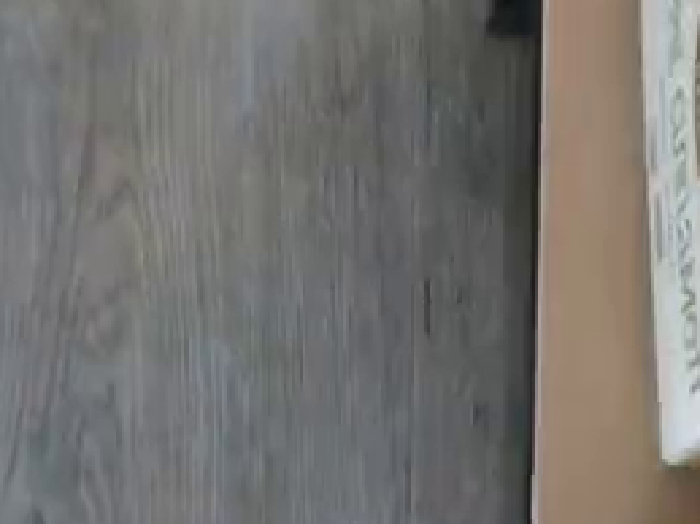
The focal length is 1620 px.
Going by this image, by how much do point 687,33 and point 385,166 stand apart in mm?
155

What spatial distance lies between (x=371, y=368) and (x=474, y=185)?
0.064 metres

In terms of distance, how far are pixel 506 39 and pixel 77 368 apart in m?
0.160

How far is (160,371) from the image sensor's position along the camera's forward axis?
0.471 metres

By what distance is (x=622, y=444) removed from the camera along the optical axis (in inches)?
15.12

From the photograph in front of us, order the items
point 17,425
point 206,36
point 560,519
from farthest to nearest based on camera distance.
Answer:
point 206,36 > point 17,425 > point 560,519

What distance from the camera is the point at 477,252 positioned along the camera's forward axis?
18.91 inches

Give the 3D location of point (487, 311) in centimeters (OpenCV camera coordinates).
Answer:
(4.0, 1.4, 47.5)

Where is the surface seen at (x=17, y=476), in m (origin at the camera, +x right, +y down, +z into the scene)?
(-0.090, 0.059, 0.462)

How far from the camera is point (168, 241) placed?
1.579 feet

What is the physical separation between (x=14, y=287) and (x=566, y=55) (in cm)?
17.3

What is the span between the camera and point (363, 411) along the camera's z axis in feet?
1.533

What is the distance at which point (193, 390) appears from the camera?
46.9cm

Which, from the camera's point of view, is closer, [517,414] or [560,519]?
[560,519]

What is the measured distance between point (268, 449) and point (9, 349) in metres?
0.077

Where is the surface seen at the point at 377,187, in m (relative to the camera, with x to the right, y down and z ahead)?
(0.008, -0.022, 0.486)

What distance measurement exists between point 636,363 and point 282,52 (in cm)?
16.4

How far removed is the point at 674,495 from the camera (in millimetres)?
380

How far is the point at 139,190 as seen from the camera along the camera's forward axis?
0.486 metres

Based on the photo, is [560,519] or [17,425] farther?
[17,425]

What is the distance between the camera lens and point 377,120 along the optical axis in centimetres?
49.1

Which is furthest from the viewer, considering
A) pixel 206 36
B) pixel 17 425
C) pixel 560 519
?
pixel 206 36

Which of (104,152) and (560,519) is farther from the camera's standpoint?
(104,152)
